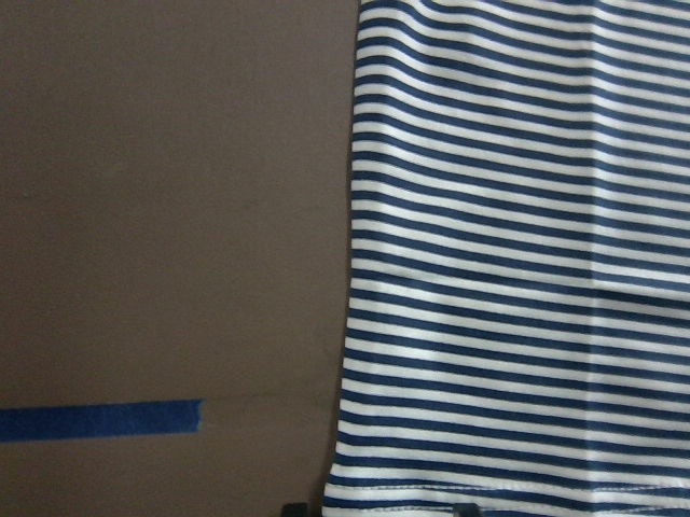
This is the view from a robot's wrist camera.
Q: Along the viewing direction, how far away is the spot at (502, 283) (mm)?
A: 169 millimeters
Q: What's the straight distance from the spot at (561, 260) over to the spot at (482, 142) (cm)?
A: 4.9 centimeters
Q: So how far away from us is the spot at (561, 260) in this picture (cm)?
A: 17.2 centimeters
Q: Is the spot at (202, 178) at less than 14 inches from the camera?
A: yes
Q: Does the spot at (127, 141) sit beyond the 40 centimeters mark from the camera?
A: no
